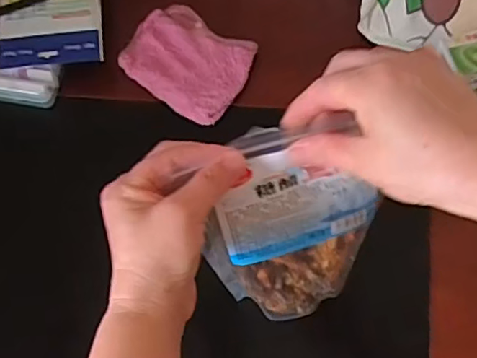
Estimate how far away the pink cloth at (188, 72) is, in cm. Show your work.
Opposite edges: (138, 26), (239, 93)
True size ≈ 13.9 cm
Apparent size = √((239 - 138)² + (93 - 26)²) = 121 px
Focal length ≈ 560 px
Depth = focal length × true size / apparent size = 560 × 13.9 / 121 = 64.3 cm
